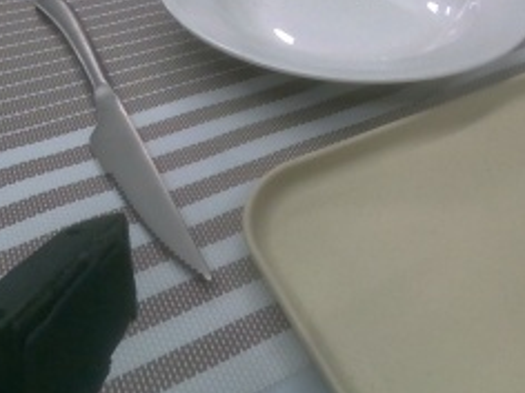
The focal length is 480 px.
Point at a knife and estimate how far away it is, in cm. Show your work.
Location: (119, 147)
Edges: (94, 155), (135, 133)
Span in the image = sqrt((135 - 94)^2 + (155 - 133)^2) = 47 px
Actual span ≈ 2.1 cm
Distance = focal length * actual span / span in the image = 480 * 2.1 / 47 = 21.4 cm
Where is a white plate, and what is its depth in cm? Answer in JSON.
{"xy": [334, 9], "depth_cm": 29.8}
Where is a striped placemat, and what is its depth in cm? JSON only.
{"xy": [230, 118], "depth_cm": 23.7}
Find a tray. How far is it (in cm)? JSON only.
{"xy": [403, 223], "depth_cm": 19.9}
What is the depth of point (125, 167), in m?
0.210
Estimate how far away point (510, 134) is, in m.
0.235
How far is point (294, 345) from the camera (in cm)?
16.5
